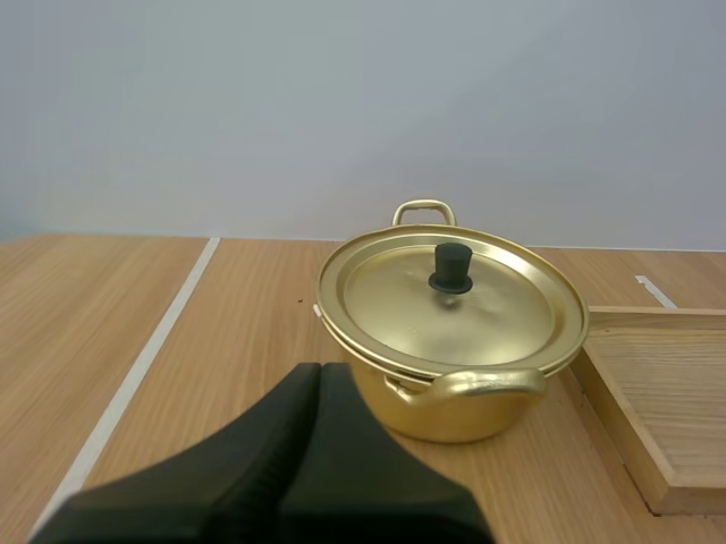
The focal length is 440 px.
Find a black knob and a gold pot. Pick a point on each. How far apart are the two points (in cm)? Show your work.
Black knob: at (449, 278), depth: about 27.2 cm
Gold pot: at (455, 322), depth: about 25.3 cm
Difference in the image plane: about 2.5 cm
Depth difference = 27.2 - 25.3 = 1.9 cm
Total distance = sqrt(difference in the image plane^2 + depth difference^2) = sqrt(2.5^2 + 1.9^2) = 3.1 cm
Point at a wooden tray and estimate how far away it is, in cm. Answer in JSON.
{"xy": [649, 368], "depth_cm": 32.1}
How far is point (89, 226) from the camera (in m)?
0.477
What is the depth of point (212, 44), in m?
0.380
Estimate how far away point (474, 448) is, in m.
0.268
